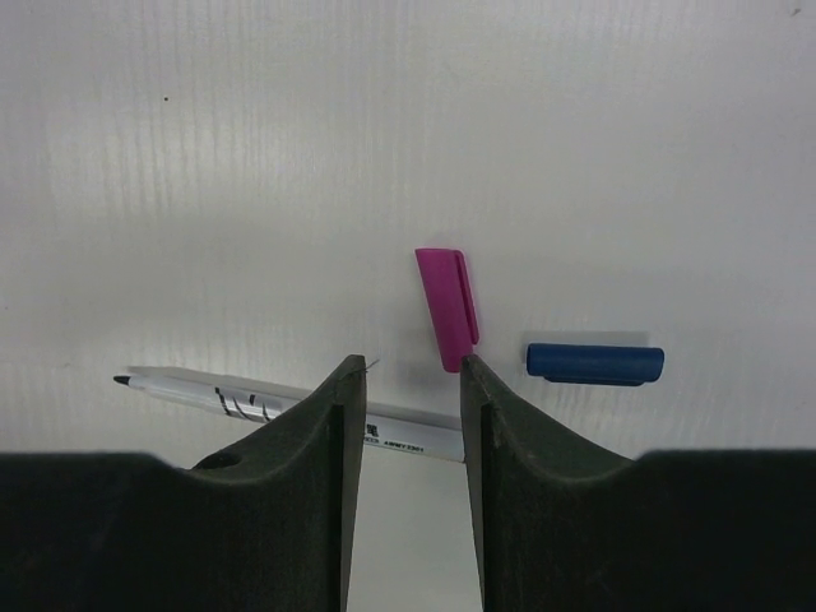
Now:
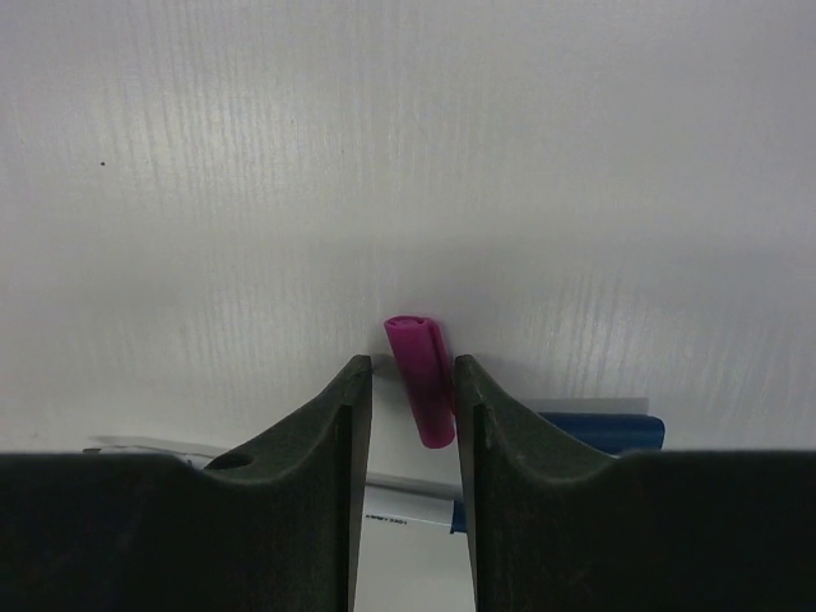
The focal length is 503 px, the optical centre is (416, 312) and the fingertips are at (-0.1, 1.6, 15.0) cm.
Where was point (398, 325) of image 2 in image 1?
[426, 249]
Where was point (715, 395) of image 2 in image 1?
[712, 328]
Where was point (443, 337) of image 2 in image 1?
[464, 268]
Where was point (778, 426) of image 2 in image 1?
[768, 357]
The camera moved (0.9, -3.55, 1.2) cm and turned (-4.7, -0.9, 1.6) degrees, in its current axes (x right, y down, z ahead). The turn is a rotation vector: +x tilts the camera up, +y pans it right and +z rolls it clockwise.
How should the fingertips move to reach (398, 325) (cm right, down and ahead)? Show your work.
Match in image 1: (426, 249)
Lens distortion: small
Corrected for the turn = (426, 249) rotated by (4.7, 0.9, -1.6) degrees = (432, 206)
Disparity in y = 206 − 325 = -119 px
Pixels from centre = 206 − 312 = -106 px
Depth = (focal length × move down − pixels from centre × move ahead) / disparity = (503 × (-3.55) − (-106) × 1.2) / (-119) = (-1785.65 − (-127.2)) / (-119) = -1658.45 / (-119) = 13.9 cm
Right of the camera = (x − centre x) × depth / focal length = (398 − 416) × 13.9 / 503 = -0.5 cm
Down from the camera = (y − centre y) × depth / focal length = (325 − 312) × 13.9 / 503 = 0.4 cm
From the fingertips = (right, down, depth) − fingertips = (-0.5, 0.4, 13.9) − (-0.1, 1.6, 15.0) = (-0.4, -1.2, -1.1) cm
Would the fingertips close on that exact spot? maybe
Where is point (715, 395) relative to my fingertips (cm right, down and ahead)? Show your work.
Match in image 1: (712, 328)
Lens distortion: small
Corrected for the turn = (712, 328) rotated by (4.7, 0.9, -1.6) degrees = (723, 278)
Disparity in y = 278 − 395 = -117 px
Pixels from centre = 278 − 312 = -34 px
Depth = (focal length × move down − pixels from centre × move ahead) / disparity = (503 × (-3.55) − (-34) × 1.2) / (-117) = (-1785.65 − (-40.8)) / (-117) = -1744.85 / (-117) = 14.9 cm
Right of the camera ≈ 9.0 cm
Down from the camera ≈ 2.5 cm
From the fingertips = (right, down, depth) − fingertips = (9.0, 2.5, 14.9) − (-0.1, 1.6, 15.0) = (9.1, 0.9, -0.1) cm
Would the fingertips close on that exact spot? no
